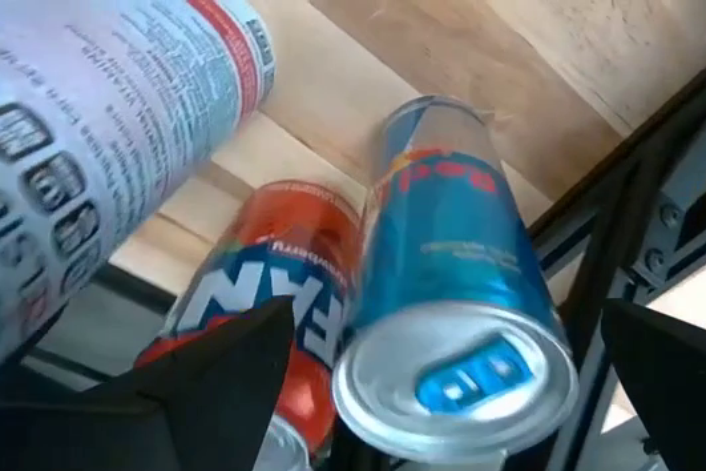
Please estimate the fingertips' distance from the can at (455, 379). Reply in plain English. Straight-line range from the fingertips to the can at (455, 379): 0.020 m.
